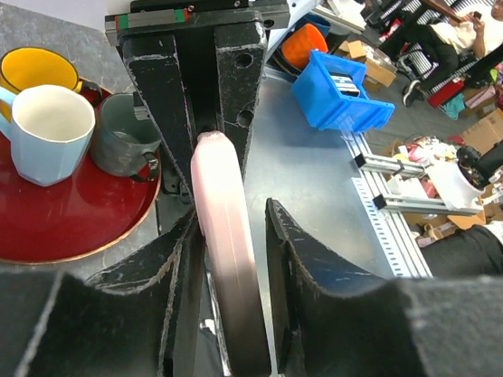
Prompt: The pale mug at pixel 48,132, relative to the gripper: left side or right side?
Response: left

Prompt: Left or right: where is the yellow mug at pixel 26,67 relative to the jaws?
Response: left

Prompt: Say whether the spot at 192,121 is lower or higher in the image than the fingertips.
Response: higher

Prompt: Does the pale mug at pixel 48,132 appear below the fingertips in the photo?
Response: no

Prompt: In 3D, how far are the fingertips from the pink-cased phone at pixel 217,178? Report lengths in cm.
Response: 5.0

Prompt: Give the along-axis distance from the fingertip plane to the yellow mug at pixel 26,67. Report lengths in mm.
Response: 296

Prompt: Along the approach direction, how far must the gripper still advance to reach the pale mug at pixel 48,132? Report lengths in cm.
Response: 18.4

